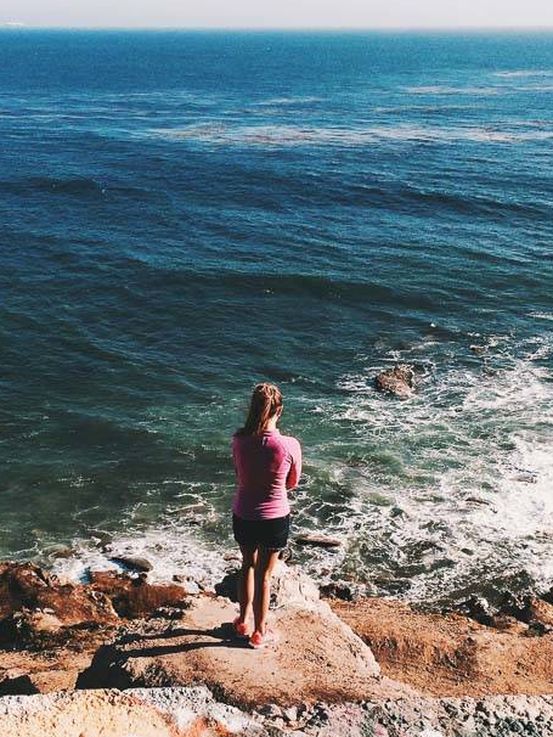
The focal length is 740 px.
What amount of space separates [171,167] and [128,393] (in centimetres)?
4123

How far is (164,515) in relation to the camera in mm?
22530

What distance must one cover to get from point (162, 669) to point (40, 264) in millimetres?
37482

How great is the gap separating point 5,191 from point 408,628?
52489mm

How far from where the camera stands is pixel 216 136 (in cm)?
8130

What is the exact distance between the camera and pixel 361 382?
30328 millimetres

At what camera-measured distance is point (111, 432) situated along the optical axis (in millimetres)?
26870

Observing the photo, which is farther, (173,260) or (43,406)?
(173,260)

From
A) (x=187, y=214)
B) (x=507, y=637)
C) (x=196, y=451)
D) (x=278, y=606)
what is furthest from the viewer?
(x=187, y=214)

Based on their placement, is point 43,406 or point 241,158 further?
point 241,158

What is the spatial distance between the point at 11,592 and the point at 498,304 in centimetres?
2861

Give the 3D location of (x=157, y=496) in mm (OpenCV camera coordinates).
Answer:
(-3810, 4105, 23381)

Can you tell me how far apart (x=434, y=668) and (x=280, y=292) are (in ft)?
93.1

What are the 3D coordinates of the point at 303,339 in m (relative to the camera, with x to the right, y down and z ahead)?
(1.26, -1.33, 34.70)

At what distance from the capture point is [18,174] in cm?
6285

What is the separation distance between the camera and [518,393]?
29.3m

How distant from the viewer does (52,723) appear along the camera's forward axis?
7.20 m

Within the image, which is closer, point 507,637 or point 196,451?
point 507,637

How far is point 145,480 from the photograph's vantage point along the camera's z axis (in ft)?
79.1

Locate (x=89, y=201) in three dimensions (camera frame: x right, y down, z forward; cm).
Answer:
(-1407, -1253, 5607)

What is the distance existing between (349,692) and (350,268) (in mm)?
35782

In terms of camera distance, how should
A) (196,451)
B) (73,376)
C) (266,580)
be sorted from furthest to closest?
(73,376), (196,451), (266,580)

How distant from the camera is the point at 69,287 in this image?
3989 centimetres
